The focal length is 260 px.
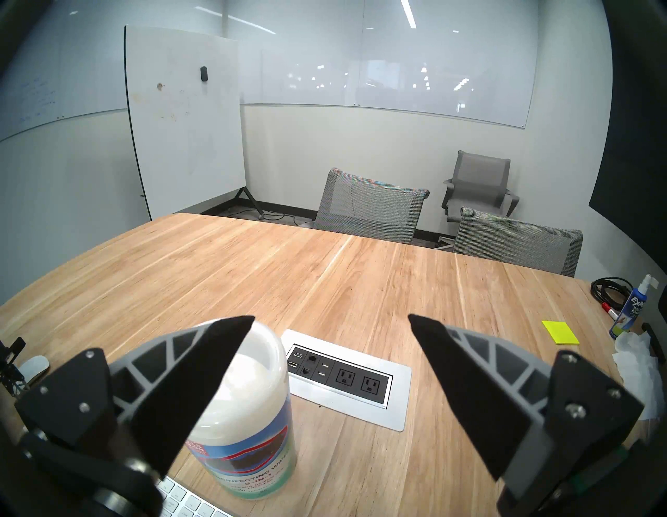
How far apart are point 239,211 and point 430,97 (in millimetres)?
2349

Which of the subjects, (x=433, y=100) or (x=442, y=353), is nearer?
(x=442, y=353)

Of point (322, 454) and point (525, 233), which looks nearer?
point (322, 454)

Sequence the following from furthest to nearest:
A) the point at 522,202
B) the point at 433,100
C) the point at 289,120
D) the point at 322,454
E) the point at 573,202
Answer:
1. the point at 289,120
2. the point at 433,100
3. the point at 522,202
4. the point at 573,202
5. the point at 322,454

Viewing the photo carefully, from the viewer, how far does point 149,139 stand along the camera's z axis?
5.544 feet

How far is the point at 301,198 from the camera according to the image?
291.4 cm

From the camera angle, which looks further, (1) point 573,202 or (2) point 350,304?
(1) point 573,202

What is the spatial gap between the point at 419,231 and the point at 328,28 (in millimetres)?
2129

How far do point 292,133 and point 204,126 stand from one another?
88.2cm

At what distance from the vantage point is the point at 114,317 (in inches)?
19.15

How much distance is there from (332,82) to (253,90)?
89.5 centimetres

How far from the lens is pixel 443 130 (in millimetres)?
2109

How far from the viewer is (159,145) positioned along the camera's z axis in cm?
178.3

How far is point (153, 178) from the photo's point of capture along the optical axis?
1.82m

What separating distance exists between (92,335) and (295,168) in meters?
2.59

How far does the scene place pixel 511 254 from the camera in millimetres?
814

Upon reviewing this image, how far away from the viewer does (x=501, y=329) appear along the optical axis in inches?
20.56

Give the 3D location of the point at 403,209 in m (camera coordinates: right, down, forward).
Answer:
(0.272, -0.160, 0.921)

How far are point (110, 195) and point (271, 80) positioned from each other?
1.86 m

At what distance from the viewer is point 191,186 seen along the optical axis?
219.5 centimetres

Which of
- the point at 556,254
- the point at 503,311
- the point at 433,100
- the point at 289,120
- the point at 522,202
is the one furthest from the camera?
the point at 289,120

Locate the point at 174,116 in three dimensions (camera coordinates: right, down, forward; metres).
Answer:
(-1.233, -1.084, 1.821)

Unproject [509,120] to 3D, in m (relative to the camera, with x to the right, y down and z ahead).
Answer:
(1.510, -1.116, 1.876)
